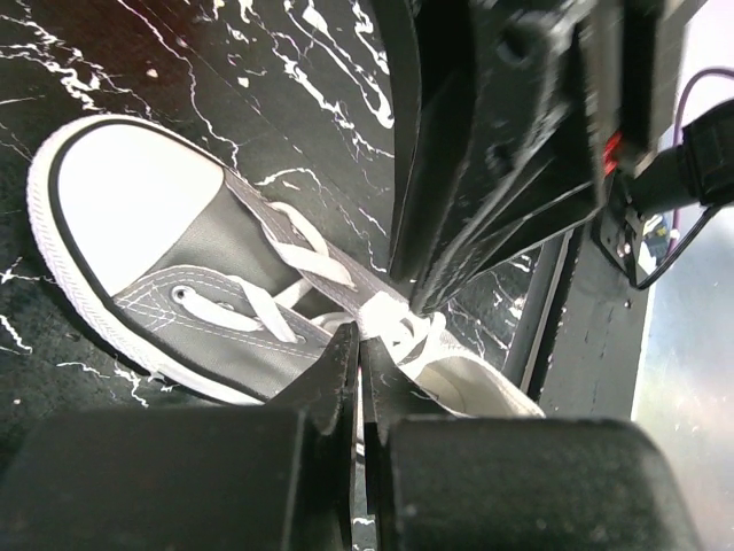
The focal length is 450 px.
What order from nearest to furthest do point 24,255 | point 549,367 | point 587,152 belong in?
point 587,152 → point 24,255 → point 549,367

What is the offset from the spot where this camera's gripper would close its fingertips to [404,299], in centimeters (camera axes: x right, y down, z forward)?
(1.9, -1.0, 7.0)

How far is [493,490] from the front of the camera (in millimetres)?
31

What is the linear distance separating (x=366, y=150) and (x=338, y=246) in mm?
73

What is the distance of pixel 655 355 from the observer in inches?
17.94

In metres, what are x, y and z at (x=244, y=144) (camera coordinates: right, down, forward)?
(-0.069, -0.075, 0.247)

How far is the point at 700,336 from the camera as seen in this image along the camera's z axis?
0.530 m

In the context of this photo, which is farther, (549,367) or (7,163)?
(549,367)

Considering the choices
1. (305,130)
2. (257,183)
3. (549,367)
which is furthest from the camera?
(549,367)

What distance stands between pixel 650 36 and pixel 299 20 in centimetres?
24.5

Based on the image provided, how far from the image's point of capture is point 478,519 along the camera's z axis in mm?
30

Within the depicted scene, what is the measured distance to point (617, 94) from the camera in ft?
0.390

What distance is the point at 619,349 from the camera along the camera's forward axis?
0.418m

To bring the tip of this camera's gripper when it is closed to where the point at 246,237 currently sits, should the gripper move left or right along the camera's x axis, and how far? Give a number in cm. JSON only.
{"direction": "left", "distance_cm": 4.9}

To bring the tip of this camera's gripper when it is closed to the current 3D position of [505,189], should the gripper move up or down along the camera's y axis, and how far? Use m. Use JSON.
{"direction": "up", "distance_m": 0.045}

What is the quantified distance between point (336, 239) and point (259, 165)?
60 millimetres

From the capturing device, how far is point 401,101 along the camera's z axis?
0.459 ft

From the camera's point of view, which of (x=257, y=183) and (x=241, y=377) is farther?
(x=257, y=183)

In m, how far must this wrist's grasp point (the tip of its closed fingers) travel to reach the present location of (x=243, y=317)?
0.057

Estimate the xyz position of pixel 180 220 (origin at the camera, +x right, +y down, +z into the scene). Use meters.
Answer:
(-0.074, -0.023, 0.174)

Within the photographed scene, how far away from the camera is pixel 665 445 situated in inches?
16.96

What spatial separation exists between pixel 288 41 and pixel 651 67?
0.231m

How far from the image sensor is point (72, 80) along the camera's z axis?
0.670 feet

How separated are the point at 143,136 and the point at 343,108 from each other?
5.86 inches

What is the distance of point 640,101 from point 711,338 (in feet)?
1.855

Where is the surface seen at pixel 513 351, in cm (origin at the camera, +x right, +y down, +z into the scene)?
(11.0, 5.5, 33.9)
